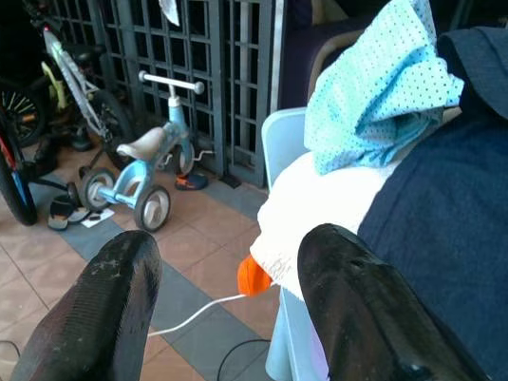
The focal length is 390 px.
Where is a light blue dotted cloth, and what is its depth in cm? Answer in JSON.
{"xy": [386, 89], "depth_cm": 31.9}
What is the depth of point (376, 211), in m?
0.34
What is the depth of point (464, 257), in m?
0.28
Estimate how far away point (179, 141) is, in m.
1.56
